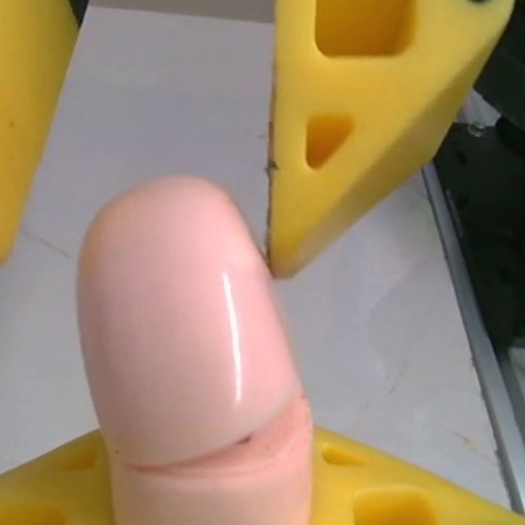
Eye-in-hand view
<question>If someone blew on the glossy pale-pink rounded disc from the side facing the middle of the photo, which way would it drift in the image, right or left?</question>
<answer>left</answer>
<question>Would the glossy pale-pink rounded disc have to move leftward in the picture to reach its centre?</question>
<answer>no</answer>
